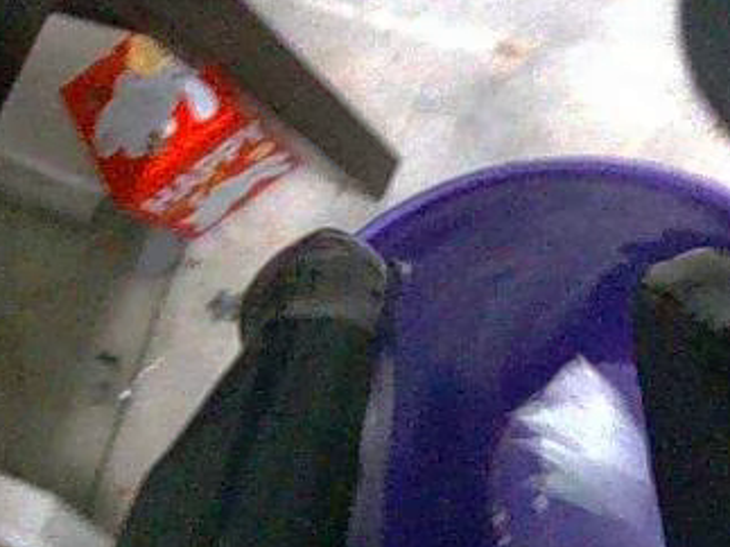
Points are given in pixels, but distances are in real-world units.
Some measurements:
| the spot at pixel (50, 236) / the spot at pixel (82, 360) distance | 0.11 m |
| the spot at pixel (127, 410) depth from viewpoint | 0.74 m |
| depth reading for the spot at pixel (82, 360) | 0.76 m |
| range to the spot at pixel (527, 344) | 0.54 m |
